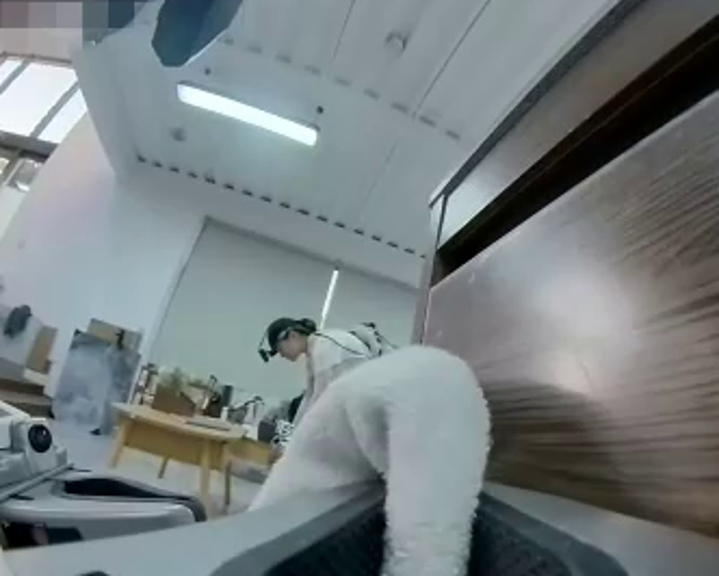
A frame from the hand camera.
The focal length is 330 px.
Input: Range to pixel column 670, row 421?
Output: approximately 0.06 m
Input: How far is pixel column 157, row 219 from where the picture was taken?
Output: approximately 3.87 m
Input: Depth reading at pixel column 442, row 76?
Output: approximately 2.19 m
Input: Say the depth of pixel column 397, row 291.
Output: approximately 4.68 m
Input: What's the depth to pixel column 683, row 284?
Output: approximately 0.06 m
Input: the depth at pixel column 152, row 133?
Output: approximately 3.39 m
